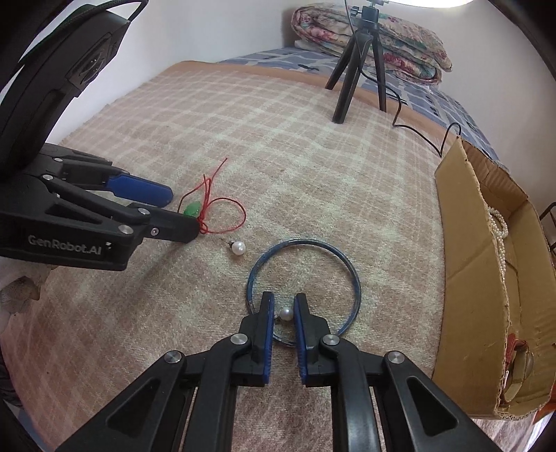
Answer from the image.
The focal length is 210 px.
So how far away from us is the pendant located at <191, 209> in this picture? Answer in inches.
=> ~6.0 inches
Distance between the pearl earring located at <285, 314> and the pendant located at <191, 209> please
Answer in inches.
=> ~4.0 inches
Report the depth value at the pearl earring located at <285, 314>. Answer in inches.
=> ~4.6 inches
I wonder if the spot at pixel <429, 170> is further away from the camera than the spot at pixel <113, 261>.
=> Yes
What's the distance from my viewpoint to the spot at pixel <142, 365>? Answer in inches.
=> ~3.7 inches
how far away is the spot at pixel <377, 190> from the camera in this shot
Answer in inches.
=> ~7.0 inches
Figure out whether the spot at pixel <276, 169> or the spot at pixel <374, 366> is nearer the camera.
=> The spot at pixel <374, 366>
